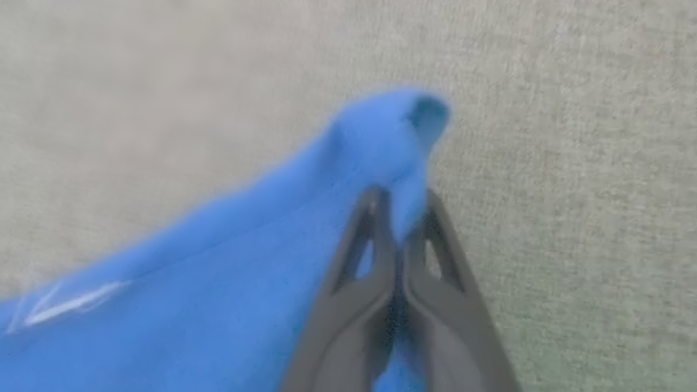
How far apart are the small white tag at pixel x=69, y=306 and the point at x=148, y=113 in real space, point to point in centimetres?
5.0

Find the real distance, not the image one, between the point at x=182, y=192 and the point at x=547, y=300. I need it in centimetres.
9.1

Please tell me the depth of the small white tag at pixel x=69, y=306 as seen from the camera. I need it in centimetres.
14.4

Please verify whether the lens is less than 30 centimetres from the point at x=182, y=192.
yes

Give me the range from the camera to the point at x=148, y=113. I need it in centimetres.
15.4

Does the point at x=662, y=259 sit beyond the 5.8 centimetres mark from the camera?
yes

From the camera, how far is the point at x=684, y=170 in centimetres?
13.3

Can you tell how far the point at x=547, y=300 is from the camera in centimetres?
13.0

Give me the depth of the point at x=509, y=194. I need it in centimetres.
13.7

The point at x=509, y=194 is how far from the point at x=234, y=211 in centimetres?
6.6

